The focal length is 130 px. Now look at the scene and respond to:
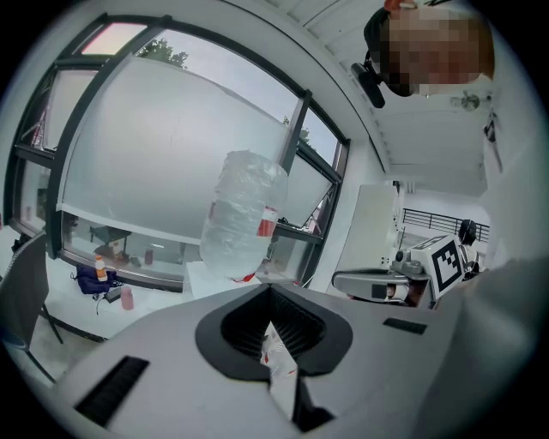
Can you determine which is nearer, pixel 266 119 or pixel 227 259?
pixel 227 259

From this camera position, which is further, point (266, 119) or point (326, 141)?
point (326, 141)

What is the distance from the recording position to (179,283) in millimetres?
829

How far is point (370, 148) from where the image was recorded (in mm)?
1527

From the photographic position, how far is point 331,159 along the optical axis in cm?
164.9

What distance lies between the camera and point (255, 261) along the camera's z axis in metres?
0.452

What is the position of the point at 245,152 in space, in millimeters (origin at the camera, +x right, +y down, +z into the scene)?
(-100, -237, 417)

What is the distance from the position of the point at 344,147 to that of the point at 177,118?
2.067 metres

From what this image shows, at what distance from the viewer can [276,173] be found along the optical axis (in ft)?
1.401

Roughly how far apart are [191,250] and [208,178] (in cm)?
57.5

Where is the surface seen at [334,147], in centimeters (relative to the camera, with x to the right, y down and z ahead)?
(88.2, -105.8, 165.7)

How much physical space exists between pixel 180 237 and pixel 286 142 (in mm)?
1193

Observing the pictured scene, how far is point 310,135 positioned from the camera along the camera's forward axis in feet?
4.452

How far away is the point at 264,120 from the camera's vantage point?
3.200 feet

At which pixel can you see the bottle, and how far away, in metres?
(244, 213), 0.389 metres

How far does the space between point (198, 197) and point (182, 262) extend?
54.6 centimetres

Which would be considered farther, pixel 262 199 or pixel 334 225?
pixel 334 225

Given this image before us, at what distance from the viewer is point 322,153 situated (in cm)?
152.5
